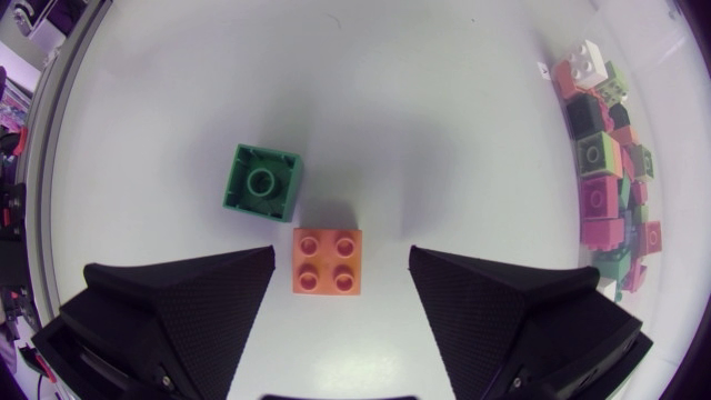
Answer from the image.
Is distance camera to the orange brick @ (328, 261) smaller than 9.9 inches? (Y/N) Y
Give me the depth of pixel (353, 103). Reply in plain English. Pixel (353, 103) lies at roughly 5.6 inches from the camera.
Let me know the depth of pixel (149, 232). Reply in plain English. The z-distance from the camera to pixel (149, 232) is 4.9 inches.
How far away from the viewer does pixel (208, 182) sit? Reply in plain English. The estimated depth of pixel (208, 182) from the camera is 5.2 inches.
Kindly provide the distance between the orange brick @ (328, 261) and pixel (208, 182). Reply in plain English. The orange brick @ (328, 261) and pixel (208, 182) are 3.3 inches apart.
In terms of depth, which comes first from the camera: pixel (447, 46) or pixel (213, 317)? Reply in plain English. Between pixel (447, 46) and pixel (213, 317), the one closer to the camera is pixel (213, 317).
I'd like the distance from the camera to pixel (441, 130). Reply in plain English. The depth of pixel (441, 130) is 5.6 inches.
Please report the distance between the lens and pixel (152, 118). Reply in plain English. The estimated depth of pixel (152, 118) from the camera is 5.4 inches.
